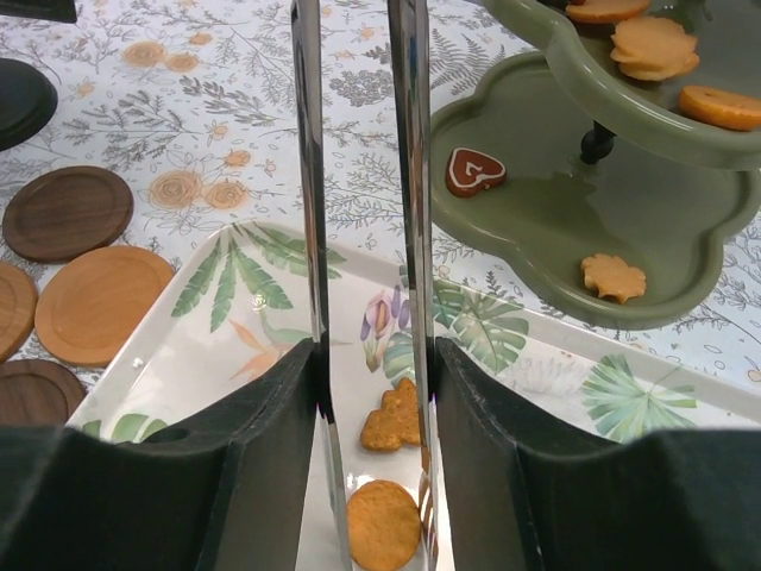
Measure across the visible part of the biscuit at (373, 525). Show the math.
Real size ≈ 3.7 cm
Opposite edges: (348, 525), (420, 525)
Apparent size = 420 - 348 = 72 px
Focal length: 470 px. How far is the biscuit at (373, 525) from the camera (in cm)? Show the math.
Distance = focal length * real size / apparent size = 470 * 3.7 / 72 = 24.2 cm
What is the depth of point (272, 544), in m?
0.08
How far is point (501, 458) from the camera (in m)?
0.06
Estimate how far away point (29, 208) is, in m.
0.34
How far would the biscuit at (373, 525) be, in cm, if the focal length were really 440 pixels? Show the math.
Distance = focal length * real size / apparent size = 440 * 3.7 / 72 = 22.6 cm
